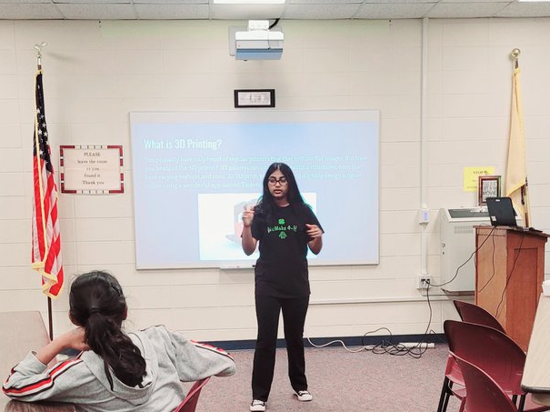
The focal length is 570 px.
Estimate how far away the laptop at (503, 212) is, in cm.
412.5
